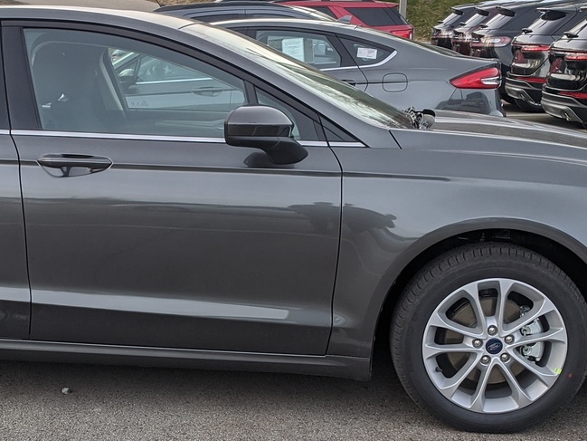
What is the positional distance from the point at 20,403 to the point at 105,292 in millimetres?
706

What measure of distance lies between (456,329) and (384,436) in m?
0.51

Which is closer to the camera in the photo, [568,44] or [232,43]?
[232,43]

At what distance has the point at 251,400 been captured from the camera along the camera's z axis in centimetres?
471

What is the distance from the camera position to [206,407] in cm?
462

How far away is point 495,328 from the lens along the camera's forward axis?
4344 mm

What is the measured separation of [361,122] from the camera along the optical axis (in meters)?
4.43

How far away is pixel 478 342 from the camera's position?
4355mm

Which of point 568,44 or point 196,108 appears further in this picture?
point 568,44

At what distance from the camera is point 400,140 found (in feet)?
14.5

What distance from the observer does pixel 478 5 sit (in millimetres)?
23718

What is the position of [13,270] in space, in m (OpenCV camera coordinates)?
(-1.13, 0.20, 4.33)

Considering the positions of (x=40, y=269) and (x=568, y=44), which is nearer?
(x=40, y=269)

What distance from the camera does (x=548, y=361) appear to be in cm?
440

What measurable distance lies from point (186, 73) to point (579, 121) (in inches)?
346

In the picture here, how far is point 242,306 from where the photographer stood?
170 inches

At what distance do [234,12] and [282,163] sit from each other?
25.5 feet

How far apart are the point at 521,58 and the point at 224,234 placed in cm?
1134

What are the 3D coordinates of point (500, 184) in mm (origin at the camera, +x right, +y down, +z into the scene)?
(778, -130, 4318)

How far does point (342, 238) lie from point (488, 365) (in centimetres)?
77

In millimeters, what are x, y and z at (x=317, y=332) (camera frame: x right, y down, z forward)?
(95, 443, 4326)
